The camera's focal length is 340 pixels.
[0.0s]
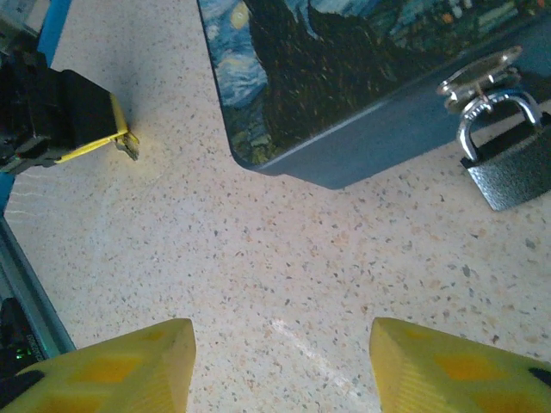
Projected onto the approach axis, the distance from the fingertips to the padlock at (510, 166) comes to 5.0 centimetres.
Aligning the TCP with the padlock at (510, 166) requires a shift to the right.
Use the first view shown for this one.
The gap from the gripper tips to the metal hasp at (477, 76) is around 9.4 centimetres.
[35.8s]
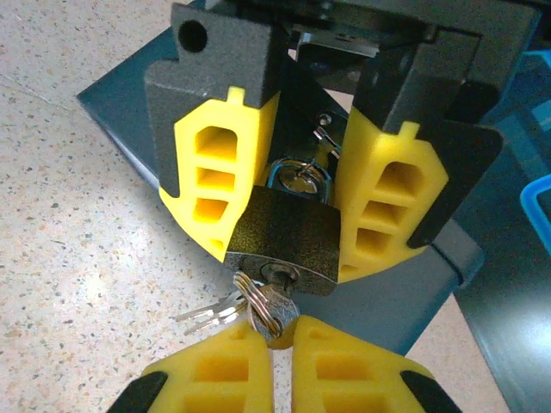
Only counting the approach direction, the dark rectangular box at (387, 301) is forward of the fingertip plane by 3.7 centimetres.
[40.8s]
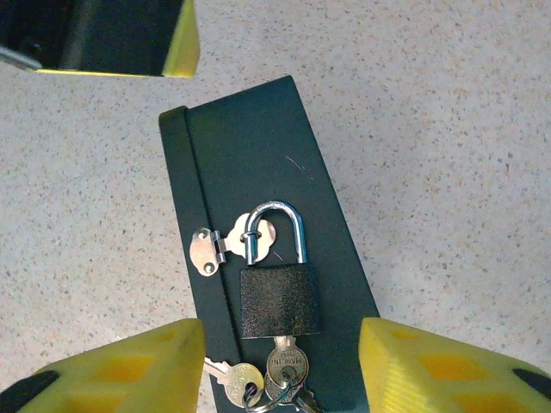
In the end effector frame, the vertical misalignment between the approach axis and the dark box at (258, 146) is 2.4 centimetres up.
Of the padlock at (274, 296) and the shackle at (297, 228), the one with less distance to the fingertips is the padlock.
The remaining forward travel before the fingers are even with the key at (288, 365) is 2.6 centimetres.
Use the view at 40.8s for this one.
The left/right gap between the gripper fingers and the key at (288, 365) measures 0.3 centimetres right.
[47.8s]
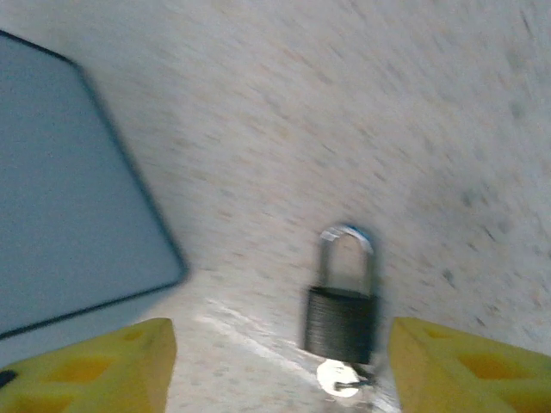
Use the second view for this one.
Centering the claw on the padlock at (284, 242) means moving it 0.1 centimetres right and 2.5 centimetres up.
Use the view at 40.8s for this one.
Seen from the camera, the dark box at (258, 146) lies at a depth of 17.4 centimetres.
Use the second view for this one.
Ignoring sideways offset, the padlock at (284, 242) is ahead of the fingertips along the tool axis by 0.9 centimetres.
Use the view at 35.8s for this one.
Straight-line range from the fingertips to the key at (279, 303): 1.1 centimetres.
